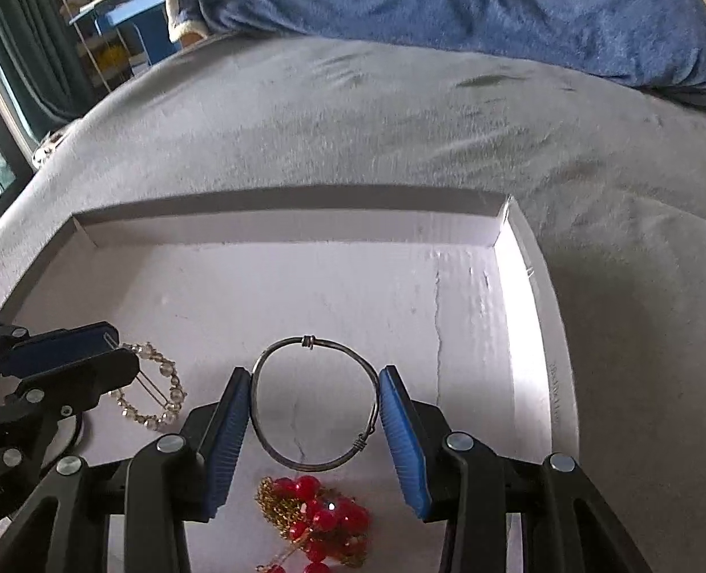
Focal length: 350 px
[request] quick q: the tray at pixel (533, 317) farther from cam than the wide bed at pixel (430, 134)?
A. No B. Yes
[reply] A
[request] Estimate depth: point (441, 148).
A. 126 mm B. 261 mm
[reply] B
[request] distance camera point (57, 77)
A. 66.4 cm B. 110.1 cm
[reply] B
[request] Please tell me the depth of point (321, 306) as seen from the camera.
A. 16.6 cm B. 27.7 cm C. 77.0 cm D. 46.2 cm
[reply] A
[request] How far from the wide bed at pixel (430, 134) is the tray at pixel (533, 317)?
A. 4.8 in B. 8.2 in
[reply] B
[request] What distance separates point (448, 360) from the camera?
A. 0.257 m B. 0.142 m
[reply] B
